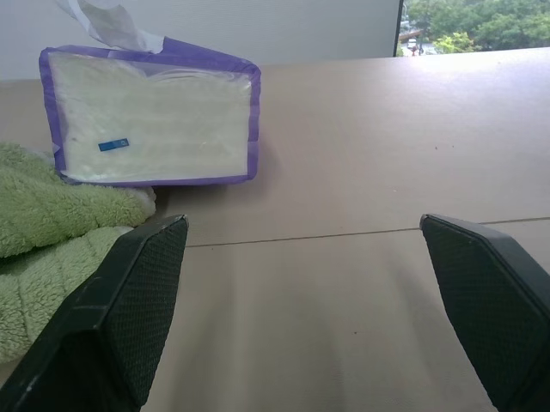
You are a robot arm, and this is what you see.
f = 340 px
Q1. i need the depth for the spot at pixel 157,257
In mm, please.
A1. Close to 79 mm.

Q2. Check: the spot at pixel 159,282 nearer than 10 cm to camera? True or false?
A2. true

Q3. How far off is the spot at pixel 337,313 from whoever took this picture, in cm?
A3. Around 13.5 cm.

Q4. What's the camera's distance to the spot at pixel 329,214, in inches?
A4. 7.6 in.

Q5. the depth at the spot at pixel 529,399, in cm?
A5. Its depth is about 6.0 cm.

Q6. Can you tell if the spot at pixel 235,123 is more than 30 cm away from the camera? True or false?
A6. false

